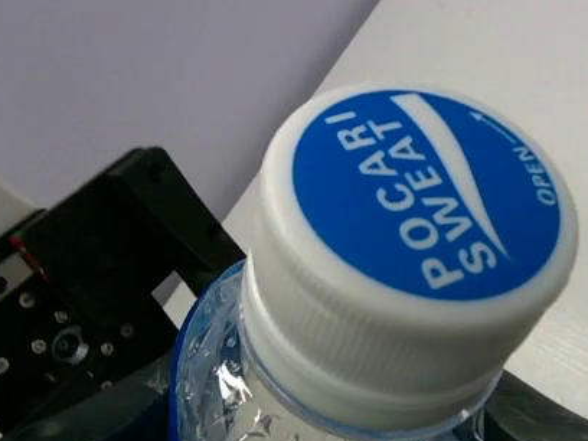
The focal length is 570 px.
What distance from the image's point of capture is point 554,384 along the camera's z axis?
15.62 inches

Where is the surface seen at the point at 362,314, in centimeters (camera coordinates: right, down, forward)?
(0.7, 1.0, 6.0)

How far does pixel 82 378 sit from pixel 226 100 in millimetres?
626

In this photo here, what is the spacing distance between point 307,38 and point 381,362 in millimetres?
809

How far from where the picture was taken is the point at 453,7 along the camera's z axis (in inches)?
27.53

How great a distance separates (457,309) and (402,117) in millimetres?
28

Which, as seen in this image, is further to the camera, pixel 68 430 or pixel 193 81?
pixel 193 81

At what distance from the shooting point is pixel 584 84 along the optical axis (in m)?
0.510

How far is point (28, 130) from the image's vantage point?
27.47 inches

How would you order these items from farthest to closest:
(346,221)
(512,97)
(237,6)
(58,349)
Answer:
1. (237,6)
2. (512,97)
3. (58,349)
4. (346,221)

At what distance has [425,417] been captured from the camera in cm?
7.3

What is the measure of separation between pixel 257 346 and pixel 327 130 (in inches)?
1.18

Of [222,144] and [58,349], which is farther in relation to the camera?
[222,144]

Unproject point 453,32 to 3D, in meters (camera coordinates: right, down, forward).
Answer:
(0.191, -0.226, 0.677)

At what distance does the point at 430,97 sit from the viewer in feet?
0.258

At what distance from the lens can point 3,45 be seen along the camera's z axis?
65.7cm

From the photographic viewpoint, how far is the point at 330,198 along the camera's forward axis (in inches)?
2.59

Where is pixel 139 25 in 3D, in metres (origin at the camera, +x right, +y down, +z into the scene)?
(-0.185, -0.234, 0.715)

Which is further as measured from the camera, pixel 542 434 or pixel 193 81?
pixel 193 81

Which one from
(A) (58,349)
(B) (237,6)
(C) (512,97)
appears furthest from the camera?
(B) (237,6)

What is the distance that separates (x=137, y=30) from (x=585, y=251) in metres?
0.566

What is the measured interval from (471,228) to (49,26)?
27.84 inches

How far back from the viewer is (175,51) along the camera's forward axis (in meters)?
0.745
